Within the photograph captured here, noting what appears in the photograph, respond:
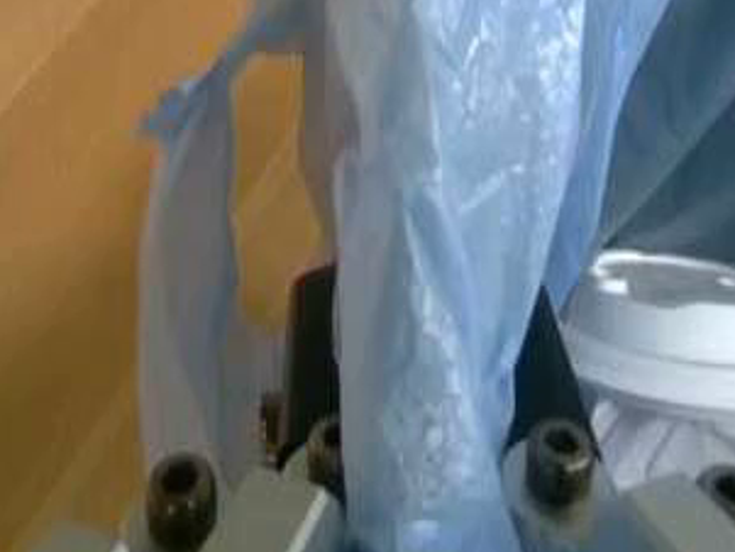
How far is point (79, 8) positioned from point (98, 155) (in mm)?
82

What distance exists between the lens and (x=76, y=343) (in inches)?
16.70

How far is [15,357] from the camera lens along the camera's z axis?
0.415 meters

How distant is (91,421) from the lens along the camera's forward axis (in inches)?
16.27

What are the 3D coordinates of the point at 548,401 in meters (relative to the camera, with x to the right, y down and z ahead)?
(0.022, 0.012, 0.101)

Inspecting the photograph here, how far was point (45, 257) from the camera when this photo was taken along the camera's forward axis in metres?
0.436

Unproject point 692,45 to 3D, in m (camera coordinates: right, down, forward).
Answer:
(0.081, -0.043, 0.200)

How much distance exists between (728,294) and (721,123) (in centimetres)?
3.5

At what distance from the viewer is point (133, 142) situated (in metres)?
0.468

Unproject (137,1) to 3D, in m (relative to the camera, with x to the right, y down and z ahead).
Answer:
(-0.148, -0.132, 0.500)

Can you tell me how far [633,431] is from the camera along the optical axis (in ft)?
0.715

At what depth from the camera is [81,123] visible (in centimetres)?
46.6

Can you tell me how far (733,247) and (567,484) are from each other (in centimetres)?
17.6

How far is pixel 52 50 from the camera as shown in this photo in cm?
47.7

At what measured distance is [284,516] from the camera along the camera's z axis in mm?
81
